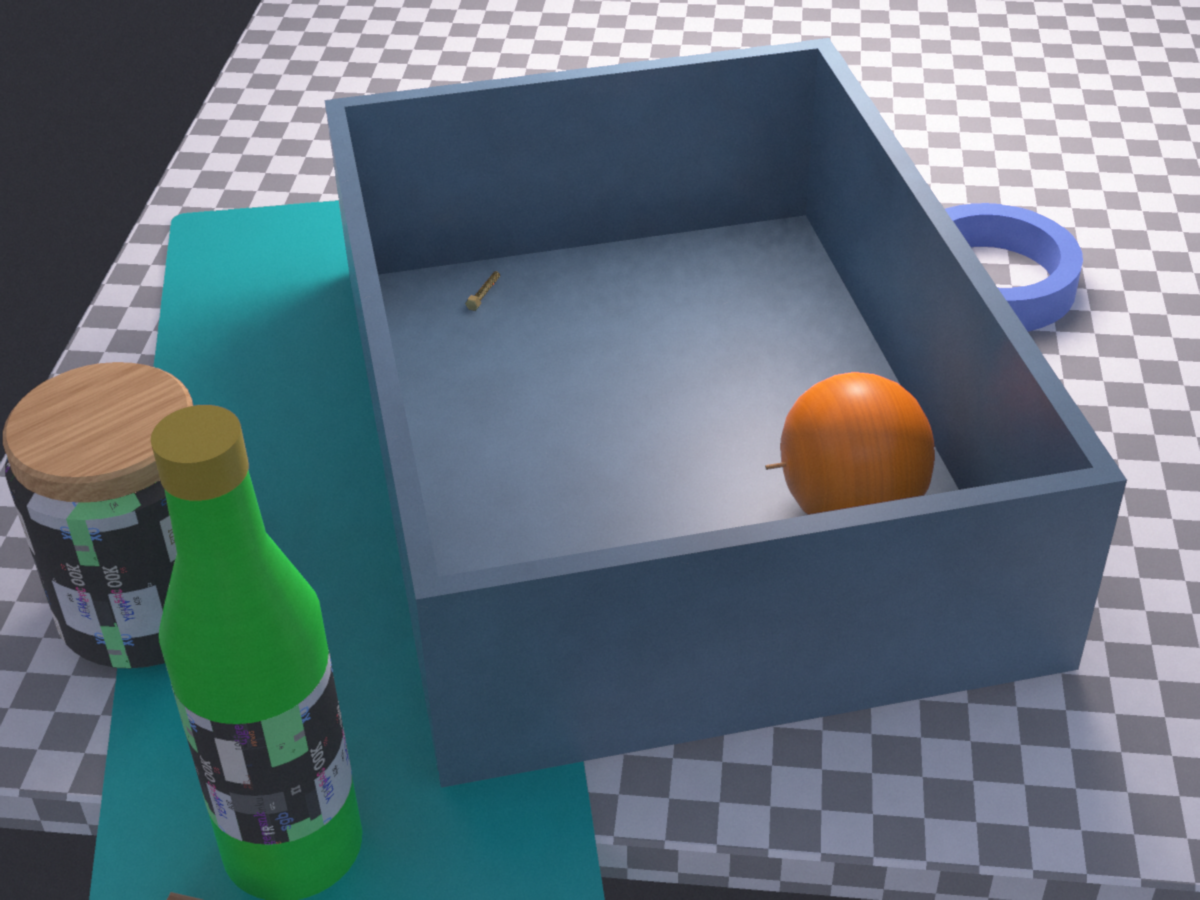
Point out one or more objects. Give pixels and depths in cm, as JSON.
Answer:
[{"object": "bolt", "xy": [477, 298], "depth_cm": 99.1}]

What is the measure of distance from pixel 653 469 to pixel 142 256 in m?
0.380

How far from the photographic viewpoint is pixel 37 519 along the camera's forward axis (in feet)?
2.392

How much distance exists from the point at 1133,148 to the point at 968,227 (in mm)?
174

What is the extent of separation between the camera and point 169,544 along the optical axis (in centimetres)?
74.6

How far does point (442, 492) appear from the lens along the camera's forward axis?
0.875 meters

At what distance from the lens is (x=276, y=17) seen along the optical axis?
50.76 inches

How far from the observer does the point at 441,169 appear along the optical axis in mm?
985

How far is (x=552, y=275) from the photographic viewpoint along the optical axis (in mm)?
1019

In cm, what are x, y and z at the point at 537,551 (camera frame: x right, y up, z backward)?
(-3.1, -5.1, -84.1)

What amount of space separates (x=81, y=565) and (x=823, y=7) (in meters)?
0.781

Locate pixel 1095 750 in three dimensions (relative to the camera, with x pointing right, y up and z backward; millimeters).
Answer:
(221, -134, -747)

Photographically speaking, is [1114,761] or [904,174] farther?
[904,174]

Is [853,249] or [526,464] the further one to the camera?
[853,249]

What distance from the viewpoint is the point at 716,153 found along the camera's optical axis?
1019 millimetres

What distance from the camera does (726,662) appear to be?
722 millimetres

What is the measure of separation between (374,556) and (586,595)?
20.1 cm

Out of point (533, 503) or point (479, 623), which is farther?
point (533, 503)
